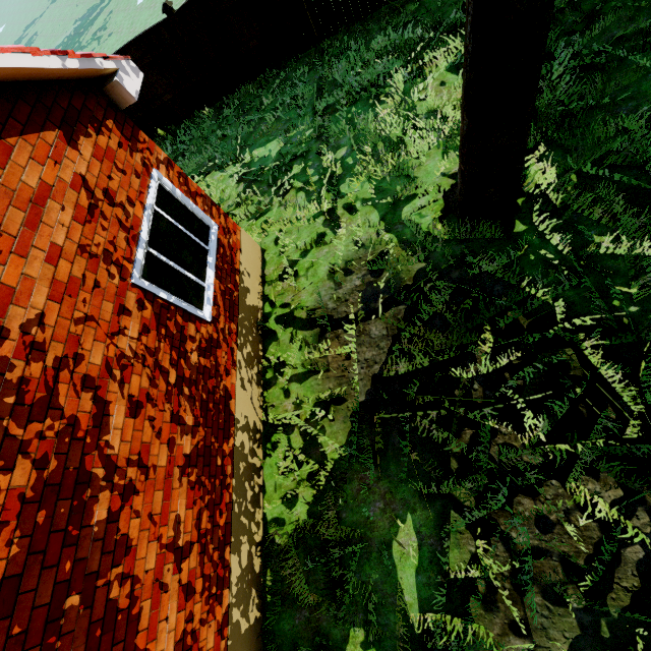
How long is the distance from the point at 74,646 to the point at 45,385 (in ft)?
7.20

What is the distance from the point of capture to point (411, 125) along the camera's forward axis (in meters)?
6.98

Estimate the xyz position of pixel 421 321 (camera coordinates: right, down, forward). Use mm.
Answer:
(1588, -59, 5379)

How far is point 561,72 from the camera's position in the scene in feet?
19.8

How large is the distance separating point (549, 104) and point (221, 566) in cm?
917

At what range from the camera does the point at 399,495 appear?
4609 mm

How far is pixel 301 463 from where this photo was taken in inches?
211

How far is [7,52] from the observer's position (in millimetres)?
3047

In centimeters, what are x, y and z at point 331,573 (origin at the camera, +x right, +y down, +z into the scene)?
(8, 341, 448)

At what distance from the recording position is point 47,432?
2885mm

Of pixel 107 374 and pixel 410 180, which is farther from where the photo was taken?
pixel 410 180

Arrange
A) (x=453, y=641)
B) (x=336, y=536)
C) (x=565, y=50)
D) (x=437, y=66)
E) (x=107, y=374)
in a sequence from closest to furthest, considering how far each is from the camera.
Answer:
(x=107, y=374) < (x=453, y=641) < (x=336, y=536) < (x=565, y=50) < (x=437, y=66)

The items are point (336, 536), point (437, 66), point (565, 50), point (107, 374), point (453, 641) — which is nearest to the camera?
point (107, 374)

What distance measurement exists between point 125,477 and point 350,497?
3.02 m

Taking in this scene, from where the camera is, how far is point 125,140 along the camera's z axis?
4.52m

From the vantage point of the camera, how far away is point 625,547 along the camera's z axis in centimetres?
355

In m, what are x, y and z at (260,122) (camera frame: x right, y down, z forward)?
(-1.87, -5.86, 9.41)

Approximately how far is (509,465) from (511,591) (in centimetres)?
138

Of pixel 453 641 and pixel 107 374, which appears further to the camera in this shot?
pixel 453 641

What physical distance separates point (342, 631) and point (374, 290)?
5.01 meters

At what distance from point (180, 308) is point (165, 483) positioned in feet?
7.53

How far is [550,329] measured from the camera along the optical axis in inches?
181

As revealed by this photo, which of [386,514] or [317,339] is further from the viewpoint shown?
[317,339]
